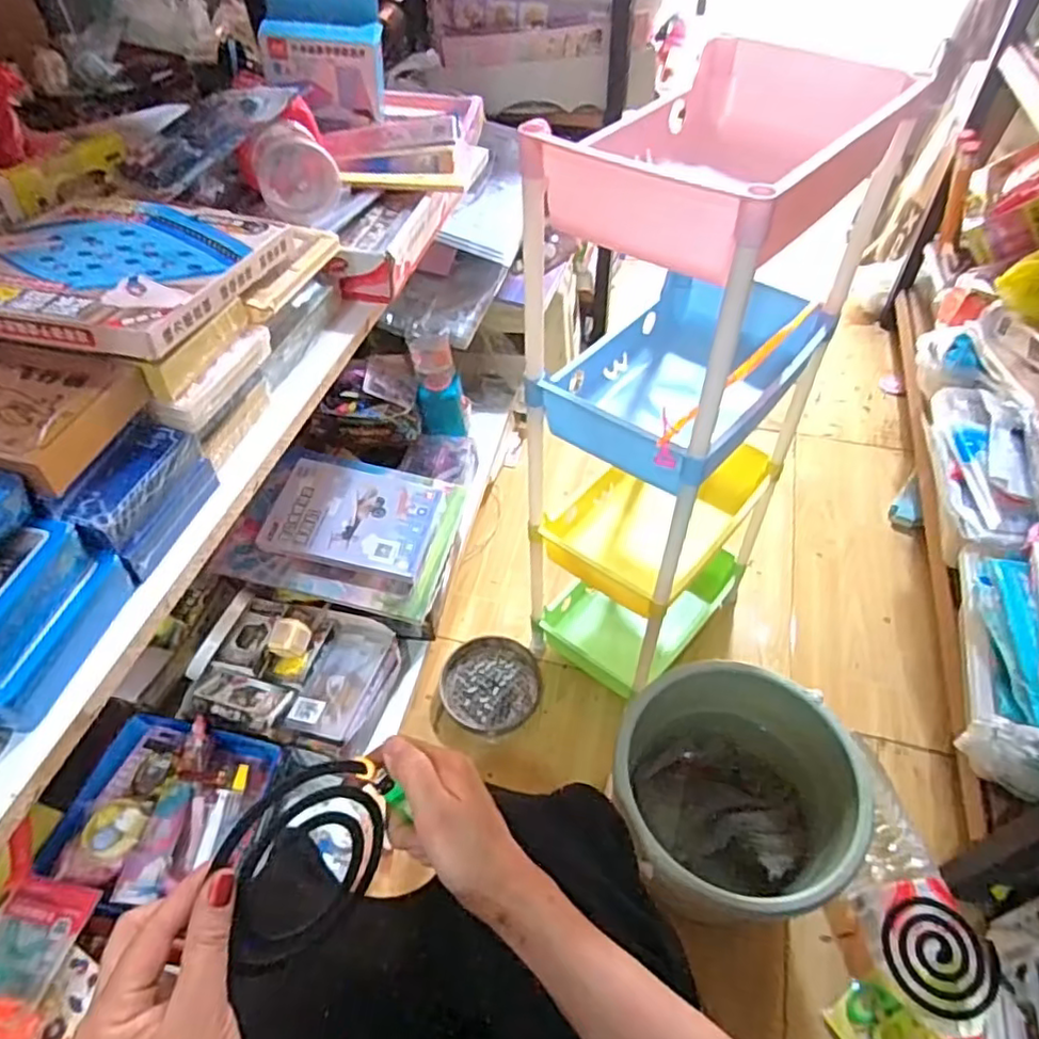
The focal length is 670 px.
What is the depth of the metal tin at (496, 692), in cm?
98.9
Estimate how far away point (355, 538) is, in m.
0.920
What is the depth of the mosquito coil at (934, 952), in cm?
68.2
